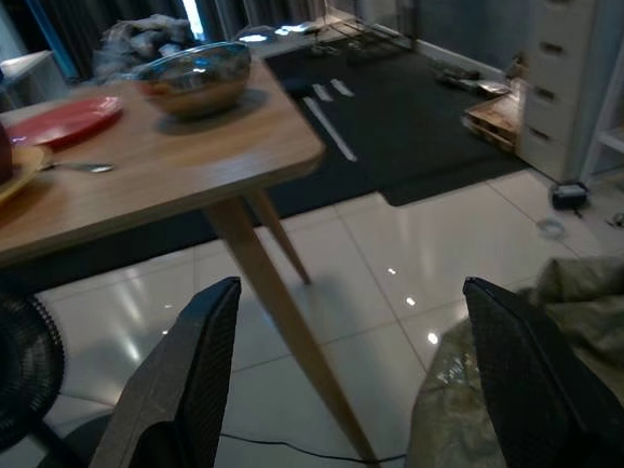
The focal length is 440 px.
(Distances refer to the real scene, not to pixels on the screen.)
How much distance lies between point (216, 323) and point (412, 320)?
1.108 m

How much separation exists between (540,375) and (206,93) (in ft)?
1.868

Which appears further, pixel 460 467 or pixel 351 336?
pixel 351 336

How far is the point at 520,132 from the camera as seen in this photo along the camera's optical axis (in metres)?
1.607

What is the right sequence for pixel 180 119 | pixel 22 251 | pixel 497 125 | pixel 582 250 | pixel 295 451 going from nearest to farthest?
pixel 22 251
pixel 180 119
pixel 295 451
pixel 582 250
pixel 497 125

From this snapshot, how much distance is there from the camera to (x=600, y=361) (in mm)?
483

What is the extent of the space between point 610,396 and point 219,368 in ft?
0.225

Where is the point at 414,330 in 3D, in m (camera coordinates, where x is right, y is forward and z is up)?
(0.261, 1.116, -0.245)

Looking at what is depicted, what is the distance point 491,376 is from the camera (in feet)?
0.301

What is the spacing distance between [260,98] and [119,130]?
21.8 centimetres

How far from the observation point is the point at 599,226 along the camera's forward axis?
129.7 cm

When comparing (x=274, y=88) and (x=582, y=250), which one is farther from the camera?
(x=582, y=250)

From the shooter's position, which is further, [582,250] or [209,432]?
[582,250]

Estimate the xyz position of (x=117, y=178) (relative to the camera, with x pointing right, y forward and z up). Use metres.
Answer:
(-0.224, 0.499, 0.063)

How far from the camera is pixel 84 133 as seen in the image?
646 mm

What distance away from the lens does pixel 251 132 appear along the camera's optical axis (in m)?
0.527

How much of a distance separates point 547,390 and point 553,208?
1520mm

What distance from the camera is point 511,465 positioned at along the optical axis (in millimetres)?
82

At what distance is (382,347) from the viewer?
3.576 ft

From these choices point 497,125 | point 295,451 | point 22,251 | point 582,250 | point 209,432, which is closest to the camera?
point 209,432

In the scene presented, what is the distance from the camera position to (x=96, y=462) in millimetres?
60

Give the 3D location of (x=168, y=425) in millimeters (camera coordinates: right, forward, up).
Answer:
(-21, 65, -29)

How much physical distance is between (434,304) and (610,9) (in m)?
0.926
